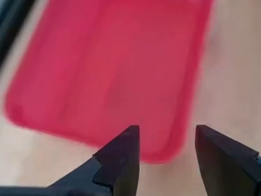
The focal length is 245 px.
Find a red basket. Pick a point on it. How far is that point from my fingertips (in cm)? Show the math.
Where the fingertips would meet: at (169, 140), depth: about 11.0 cm
Red basket: at (119, 49), depth: about 24.2 cm
Ahead = object depth - fingertip depth = 24.2 - 11.0 = 13.2 cm
Right of the fingertips: about -3.8 cm
Down from the fingertips: about -6.7 cm
Distance = sqrt(ahead^2 + right^2 + down^2) = sqrt(13.2^2 + (-3.8)^2 + (-6.7)^2) = 15.3 cm
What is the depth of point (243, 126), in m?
0.215
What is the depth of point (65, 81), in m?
0.228
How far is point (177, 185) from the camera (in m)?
0.203
